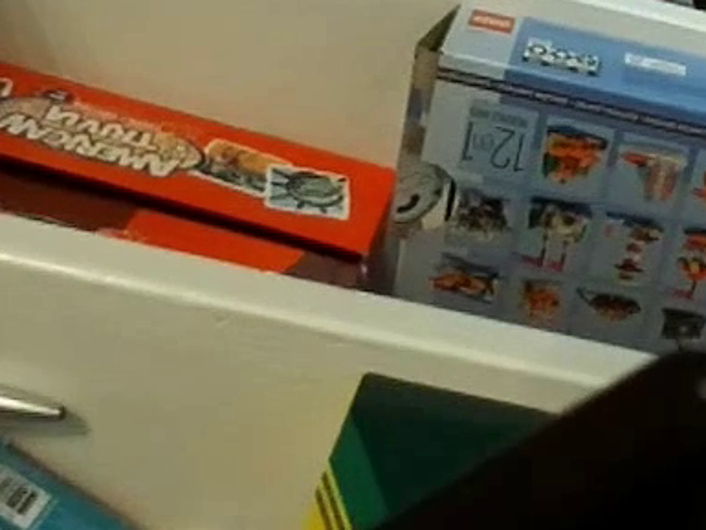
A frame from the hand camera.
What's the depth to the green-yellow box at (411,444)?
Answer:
36.2 cm from the camera.
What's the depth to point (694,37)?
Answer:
60.1 cm from the camera.
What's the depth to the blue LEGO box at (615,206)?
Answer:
58.5 cm from the camera.
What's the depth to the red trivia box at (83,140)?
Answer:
64.5 cm from the camera.
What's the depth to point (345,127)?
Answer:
66.4 cm from the camera.
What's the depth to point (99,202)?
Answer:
62.3 cm from the camera.
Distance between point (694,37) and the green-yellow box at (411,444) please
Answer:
31.5 cm or so.
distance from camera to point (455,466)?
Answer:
About 35.7 cm from the camera.
